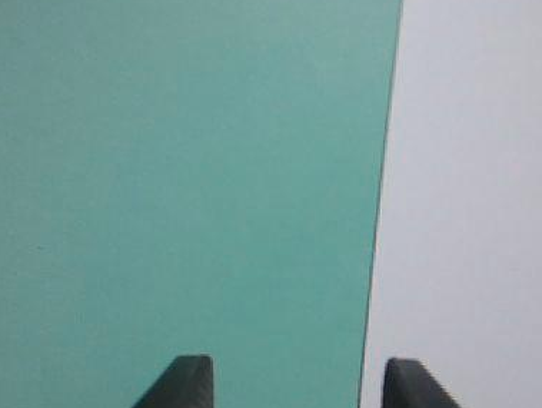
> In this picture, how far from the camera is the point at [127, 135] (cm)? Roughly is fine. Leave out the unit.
46
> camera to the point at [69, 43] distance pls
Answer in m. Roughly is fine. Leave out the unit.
0.46
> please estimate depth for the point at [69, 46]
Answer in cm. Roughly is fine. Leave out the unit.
46
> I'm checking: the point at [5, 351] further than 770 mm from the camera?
No.
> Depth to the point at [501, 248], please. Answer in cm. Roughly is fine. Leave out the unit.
64
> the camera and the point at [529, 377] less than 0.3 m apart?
No.
